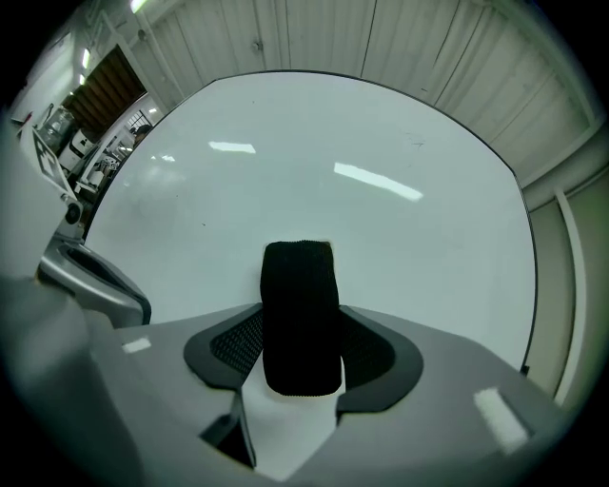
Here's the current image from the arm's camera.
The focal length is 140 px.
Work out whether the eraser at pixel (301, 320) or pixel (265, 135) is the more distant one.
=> Pixel (265, 135).
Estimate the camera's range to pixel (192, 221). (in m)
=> About 0.144 metres.
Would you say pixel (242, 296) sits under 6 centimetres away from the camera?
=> No.
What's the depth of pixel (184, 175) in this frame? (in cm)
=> About 16.4 centimetres.
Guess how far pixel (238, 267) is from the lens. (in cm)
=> About 12.8 centimetres.
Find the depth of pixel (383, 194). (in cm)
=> About 14.1 centimetres.
